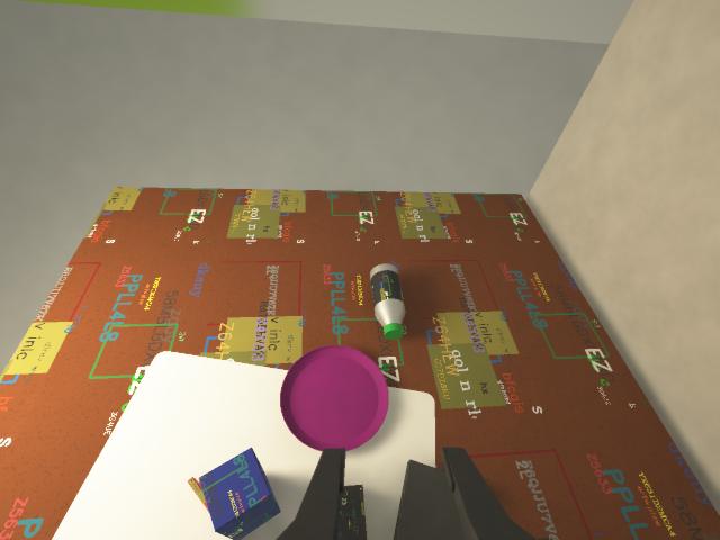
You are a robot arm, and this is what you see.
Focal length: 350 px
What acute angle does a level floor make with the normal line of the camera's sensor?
49°

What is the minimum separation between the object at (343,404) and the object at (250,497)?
5.2 centimetres

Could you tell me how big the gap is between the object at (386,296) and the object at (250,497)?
24.8 centimetres

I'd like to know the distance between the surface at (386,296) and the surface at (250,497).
33.8 centimetres

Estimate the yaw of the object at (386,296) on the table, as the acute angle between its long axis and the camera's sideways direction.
86°

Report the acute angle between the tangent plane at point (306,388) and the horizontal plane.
0°

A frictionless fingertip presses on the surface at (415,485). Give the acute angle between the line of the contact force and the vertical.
0°

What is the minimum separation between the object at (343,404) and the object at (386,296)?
4.2 centimetres

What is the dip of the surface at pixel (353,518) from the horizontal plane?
0°

